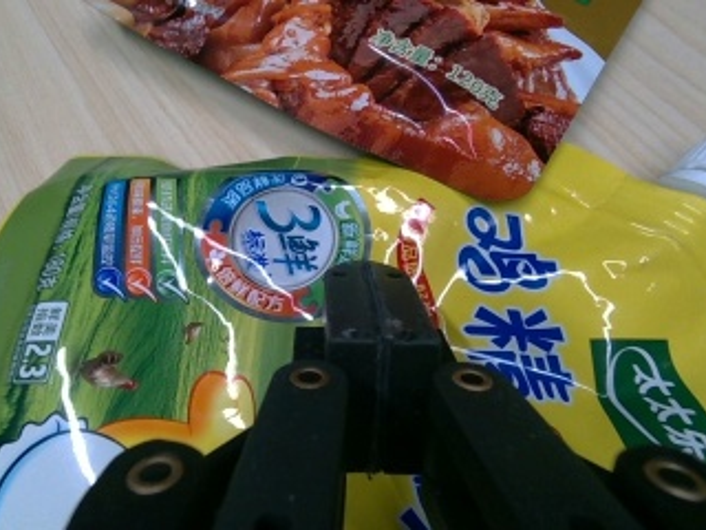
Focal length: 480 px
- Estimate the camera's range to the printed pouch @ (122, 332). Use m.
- roughly 0.108 metres
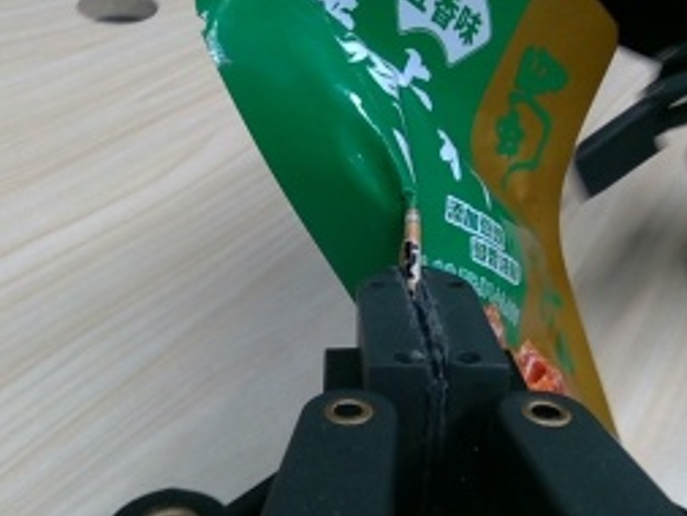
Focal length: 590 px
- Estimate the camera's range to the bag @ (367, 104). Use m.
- roughly 0.119 metres
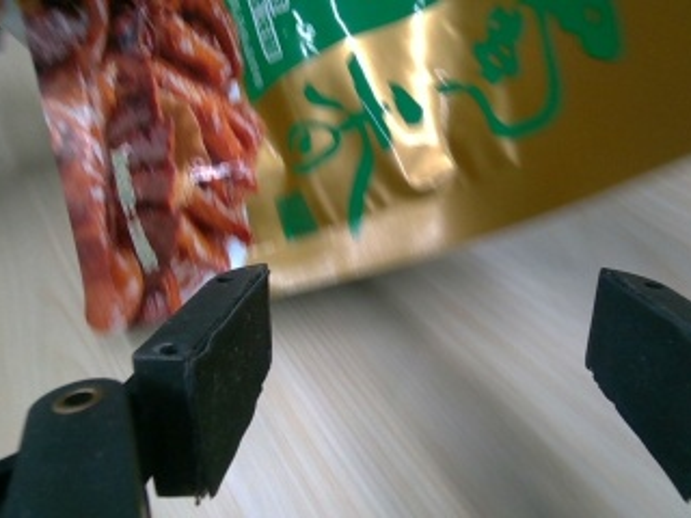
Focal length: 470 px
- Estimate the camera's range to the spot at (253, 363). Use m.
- roughly 0.081 metres
